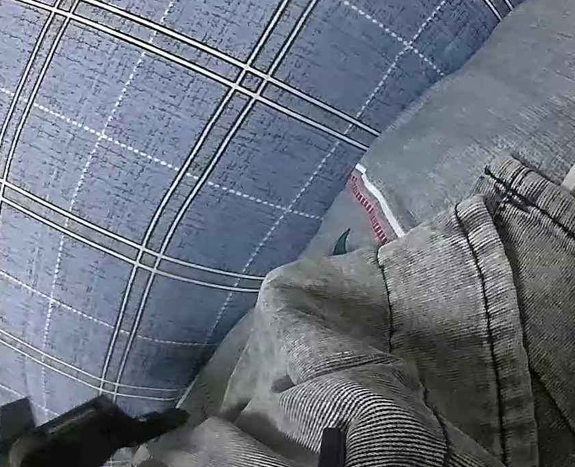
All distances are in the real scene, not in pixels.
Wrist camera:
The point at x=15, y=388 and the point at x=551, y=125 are 51.3 centimeters apart.
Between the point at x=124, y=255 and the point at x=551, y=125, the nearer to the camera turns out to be the point at x=551, y=125.
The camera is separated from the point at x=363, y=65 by 26.3 centimeters.
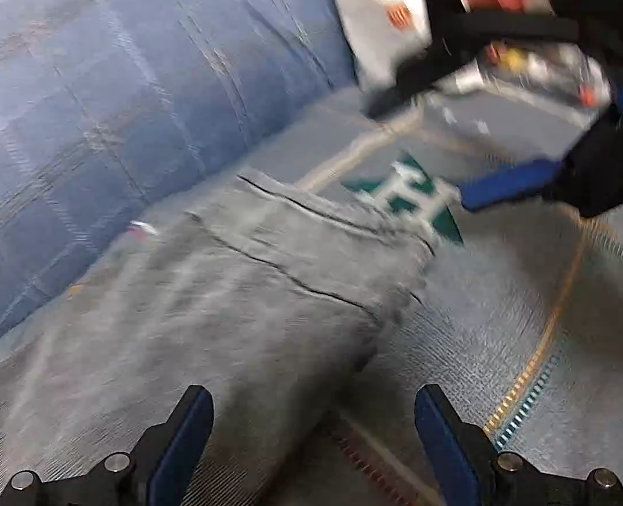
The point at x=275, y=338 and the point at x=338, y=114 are 31.8 centimeters apart.
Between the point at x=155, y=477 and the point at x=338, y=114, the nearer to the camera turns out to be the point at x=155, y=477.
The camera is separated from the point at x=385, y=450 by 13.6 centimeters.
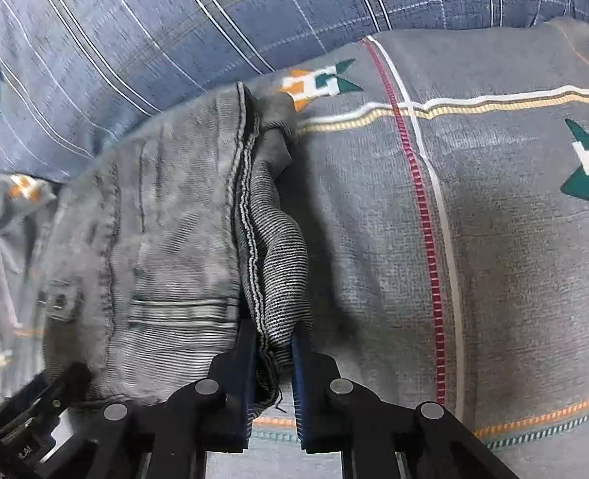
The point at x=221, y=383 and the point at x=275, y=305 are 4.0 centimeters apart.
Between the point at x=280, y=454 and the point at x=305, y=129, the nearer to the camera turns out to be the point at x=280, y=454.
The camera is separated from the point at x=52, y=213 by 38.9 centimeters.
